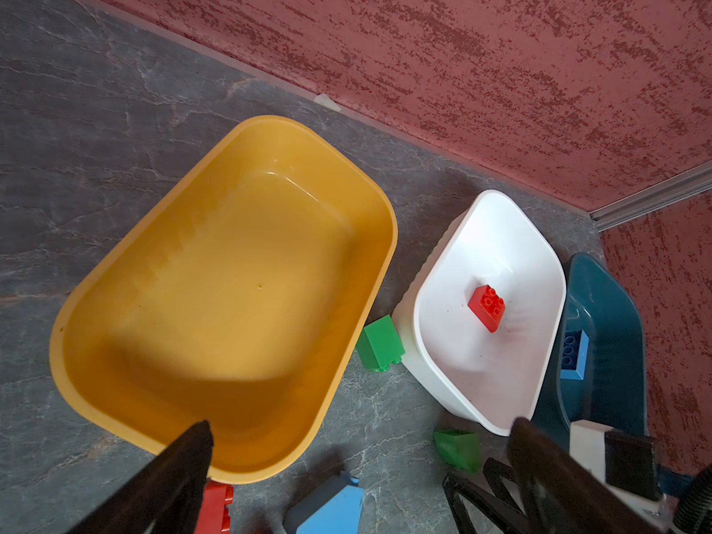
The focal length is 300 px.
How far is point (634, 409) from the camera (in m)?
0.385
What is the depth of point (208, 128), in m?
0.302
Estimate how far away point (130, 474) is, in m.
0.204
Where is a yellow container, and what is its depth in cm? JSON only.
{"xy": [221, 468], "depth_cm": 17.7}
